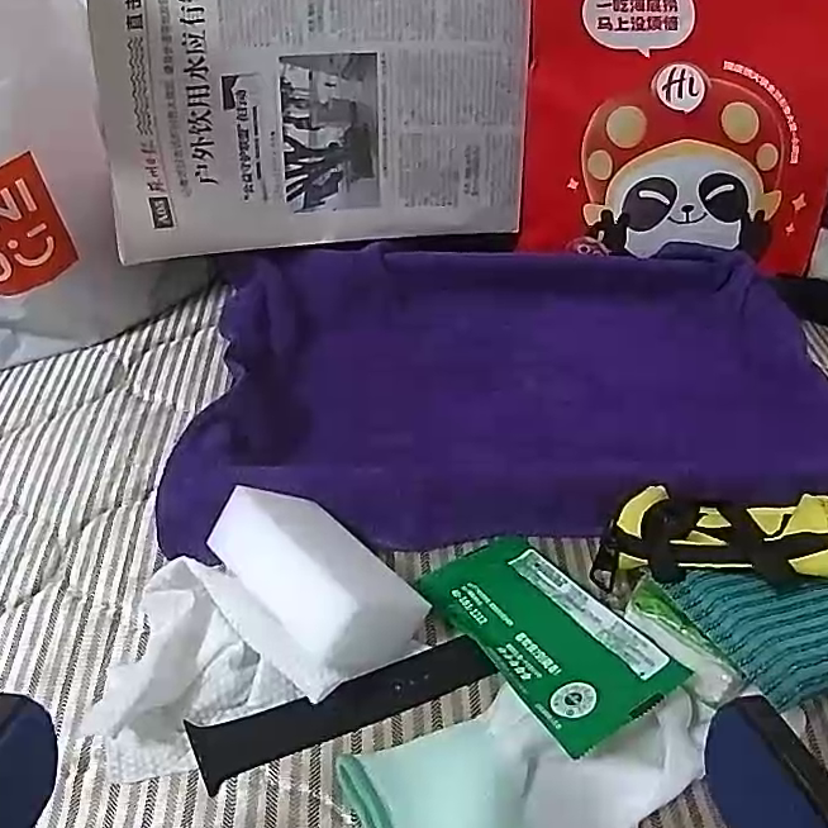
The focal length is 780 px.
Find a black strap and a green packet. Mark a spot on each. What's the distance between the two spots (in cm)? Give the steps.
Black strap: pixel (334, 715), depth ≈ 30.0 cm
Green packet: pixel (553, 643), depth ≈ 29.6 cm
Difference in the image plane ≈ 9.1 cm
Depth difference = 30.0 - 29.6 = 0.4 cm
Distance = √(difference in the image plane² + depth difference²) = √(9.1² + 0.4²) = 9.1 cm
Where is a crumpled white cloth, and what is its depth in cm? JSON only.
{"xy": [176, 677], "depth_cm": 29.7}
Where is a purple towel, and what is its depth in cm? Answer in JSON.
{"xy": [509, 396], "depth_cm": 43.8}
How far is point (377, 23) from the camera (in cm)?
41.3
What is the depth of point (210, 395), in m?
0.455
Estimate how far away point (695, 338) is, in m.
0.477
